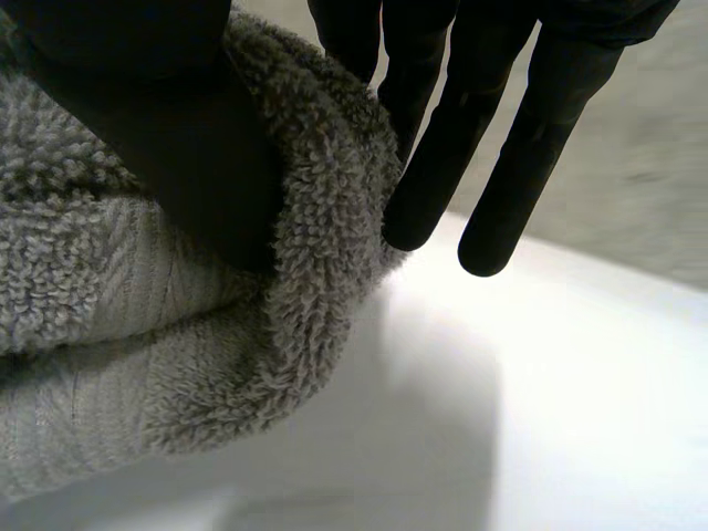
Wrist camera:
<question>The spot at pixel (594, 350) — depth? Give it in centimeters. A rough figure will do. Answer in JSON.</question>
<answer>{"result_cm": 28}</answer>
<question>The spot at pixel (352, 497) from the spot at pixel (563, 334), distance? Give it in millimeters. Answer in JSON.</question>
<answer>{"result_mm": 215}</answer>
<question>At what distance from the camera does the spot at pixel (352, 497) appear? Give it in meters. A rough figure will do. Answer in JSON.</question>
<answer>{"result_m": 0.14}</answer>
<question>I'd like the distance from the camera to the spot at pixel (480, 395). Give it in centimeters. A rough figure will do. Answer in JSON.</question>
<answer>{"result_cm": 21}</answer>
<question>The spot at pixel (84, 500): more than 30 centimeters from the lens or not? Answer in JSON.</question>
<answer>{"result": false}</answer>
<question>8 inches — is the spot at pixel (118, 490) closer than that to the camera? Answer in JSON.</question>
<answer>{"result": true}</answer>
